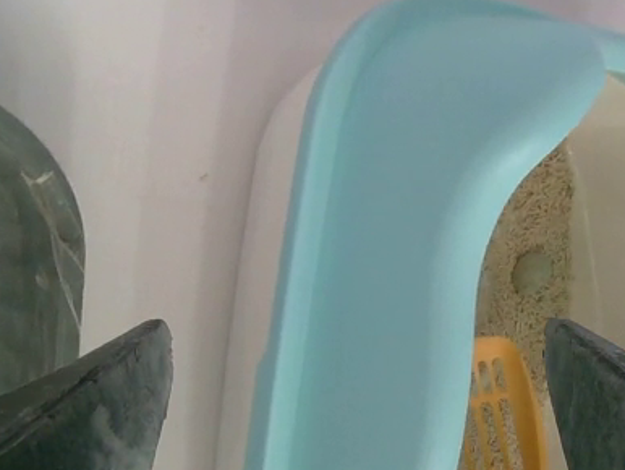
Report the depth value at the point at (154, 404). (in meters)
~0.139 m
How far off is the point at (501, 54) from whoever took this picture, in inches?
~9.0 in
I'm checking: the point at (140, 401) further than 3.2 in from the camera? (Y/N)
Y
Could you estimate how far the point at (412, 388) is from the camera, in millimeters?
~221 mm
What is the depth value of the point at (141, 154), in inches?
~12.2 in
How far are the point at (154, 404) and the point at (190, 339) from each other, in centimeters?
~19.7 cm
